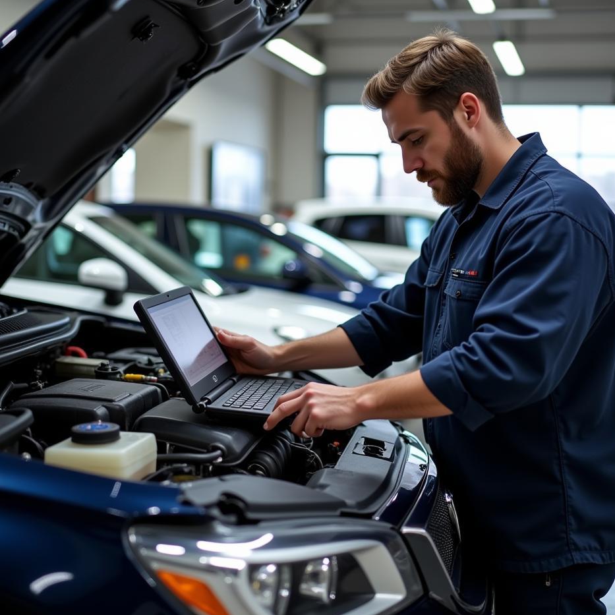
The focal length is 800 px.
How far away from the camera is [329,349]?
2207mm

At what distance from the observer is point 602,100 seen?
45.3ft

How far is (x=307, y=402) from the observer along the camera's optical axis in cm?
163

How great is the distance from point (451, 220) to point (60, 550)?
4.19 ft

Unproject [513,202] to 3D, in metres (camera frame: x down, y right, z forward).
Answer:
(-0.23, 0.44, 1.72)

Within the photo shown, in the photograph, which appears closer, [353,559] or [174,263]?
[353,559]

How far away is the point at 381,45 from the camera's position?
14414 mm

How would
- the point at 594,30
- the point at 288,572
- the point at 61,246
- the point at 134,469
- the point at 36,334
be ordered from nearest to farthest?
the point at 288,572 → the point at 134,469 → the point at 36,334 → the point at 61,246 → the point at 594,30

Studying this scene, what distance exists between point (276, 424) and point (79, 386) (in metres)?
0.53

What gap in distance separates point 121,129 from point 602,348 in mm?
1487

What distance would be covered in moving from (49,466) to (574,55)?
14.2 metres

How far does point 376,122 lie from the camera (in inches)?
579

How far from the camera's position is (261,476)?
5.54ft

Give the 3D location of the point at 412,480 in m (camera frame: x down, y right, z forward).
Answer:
(0.37, 0.23, 1.72)

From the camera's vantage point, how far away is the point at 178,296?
209cm

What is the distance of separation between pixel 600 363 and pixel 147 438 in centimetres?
96

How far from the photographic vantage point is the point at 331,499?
1424 mm

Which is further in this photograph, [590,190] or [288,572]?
[590,190]

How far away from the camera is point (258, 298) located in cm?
463

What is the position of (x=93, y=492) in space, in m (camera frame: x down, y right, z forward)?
(0.30, -0.34, 1.28)

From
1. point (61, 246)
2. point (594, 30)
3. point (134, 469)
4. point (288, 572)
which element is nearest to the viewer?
point (288, 572)

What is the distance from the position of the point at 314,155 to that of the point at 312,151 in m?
0.09

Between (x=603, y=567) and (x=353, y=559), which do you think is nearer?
(x=353, y=559)
